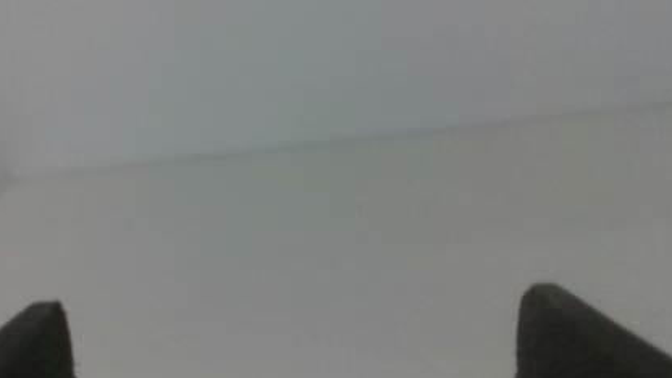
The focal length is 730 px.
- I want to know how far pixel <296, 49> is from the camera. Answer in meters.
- Approximately 0.62 meters.
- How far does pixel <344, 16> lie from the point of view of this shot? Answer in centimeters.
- That's 62 centimeters.
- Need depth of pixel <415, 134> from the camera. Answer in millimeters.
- About 674 millimeters from the camera.
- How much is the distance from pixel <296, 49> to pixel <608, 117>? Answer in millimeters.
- Approximately 293 millimeters.
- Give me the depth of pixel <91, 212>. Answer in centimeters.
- It's 60 centimeters away.
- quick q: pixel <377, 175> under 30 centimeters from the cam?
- No.
